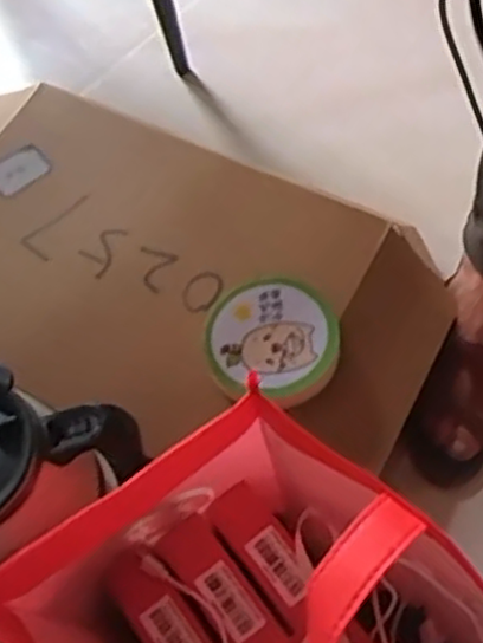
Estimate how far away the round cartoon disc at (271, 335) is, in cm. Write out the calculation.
Edges: (203, 341), (340, 341)
Actual size ≈ 10.0 cm
Size in pixels = 340 − 203 = 137 px
Focal length ≈ 820 px
Depth = focal length × actual size / size in pixels = 820 × 10.0 / 137 = 59.9 cm
